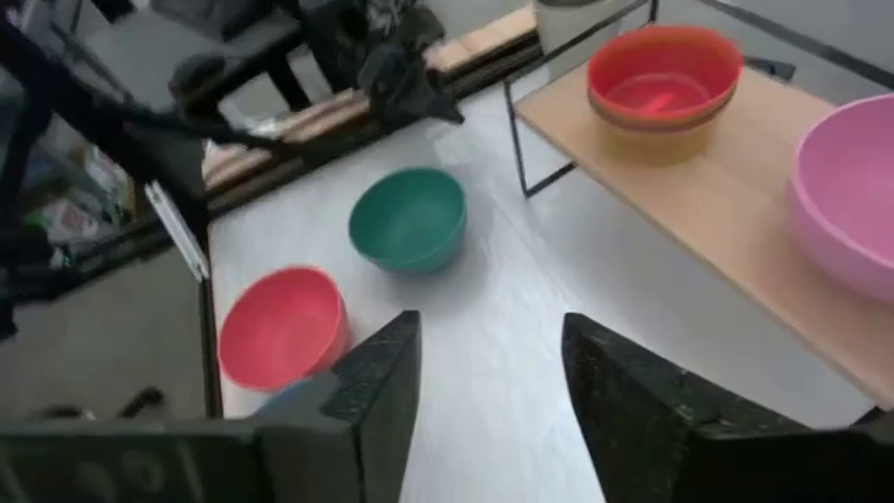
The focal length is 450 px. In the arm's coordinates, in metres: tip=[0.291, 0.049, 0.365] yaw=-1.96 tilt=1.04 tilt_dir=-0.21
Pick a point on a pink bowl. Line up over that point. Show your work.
Pink bowl: pixel (843, 180)
Going straight down, the gripper lands: below the image
Error right in the image ≈ 0.218 m
Error up in the image ≈ 0.179 m
Image right, in the arm's axes = (cos(yaw), sin(yaw)) = (cos(-1.96), sin(-1.96)) = (-0.379, -0.925)
Image up, in the arm's axes = (-sin(yaw), cos(yaw)) = (0.925, -0.379)
Move = error right × image right + error up × image up = 0.218 × (-0.379, -0.925) + 0.179 × (0.925, -0.379) = (0.083, -0.269) m
New position = tip + move = (0.291, 0.049) + (0.083, -0.269) = (0.374, -0.220) m
Distance to move = √(0.083² + (-0.269)²) = 0.282 m
Lined up before the move (within 0.02 m)? 0.282 ≥ 0.02, so no
